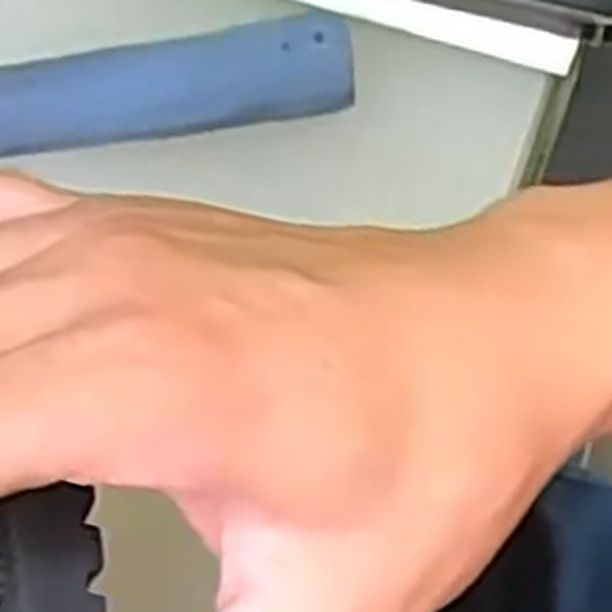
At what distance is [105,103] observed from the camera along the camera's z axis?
0.406 m

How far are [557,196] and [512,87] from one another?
16.3 cm

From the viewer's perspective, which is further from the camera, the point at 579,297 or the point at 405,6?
the point at 405,6

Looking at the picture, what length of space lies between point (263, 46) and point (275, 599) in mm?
216

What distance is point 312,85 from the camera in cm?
40.3

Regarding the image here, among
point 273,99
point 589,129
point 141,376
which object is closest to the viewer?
point 141,376

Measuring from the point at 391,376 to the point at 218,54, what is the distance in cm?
20.1

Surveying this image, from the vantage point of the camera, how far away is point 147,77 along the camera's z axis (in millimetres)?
408

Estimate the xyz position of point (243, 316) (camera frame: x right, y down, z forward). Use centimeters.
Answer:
(-1.0, 0.2, 22.5)

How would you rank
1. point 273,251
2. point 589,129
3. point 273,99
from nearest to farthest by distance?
point 273,251, point 273,99, point 589,129

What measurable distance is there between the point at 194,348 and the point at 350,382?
28mm

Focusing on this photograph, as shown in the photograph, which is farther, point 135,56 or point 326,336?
point 135,56

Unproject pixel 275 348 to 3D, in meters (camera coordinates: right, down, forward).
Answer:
(-0.005, 0.007, 0.223)

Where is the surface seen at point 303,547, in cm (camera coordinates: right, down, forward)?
(-0.1, 4.2, 23.3)

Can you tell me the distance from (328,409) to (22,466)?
0.050 metres

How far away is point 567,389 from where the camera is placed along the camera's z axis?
247mm

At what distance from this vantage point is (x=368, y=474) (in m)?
0.228

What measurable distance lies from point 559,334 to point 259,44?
0.618 feet

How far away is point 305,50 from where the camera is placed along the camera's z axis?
403mm

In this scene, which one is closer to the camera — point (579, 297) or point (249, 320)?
point (249, 320)

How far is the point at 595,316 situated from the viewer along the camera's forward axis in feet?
0.836

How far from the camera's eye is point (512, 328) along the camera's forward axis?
0.245 meters

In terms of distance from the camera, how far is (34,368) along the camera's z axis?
214mm
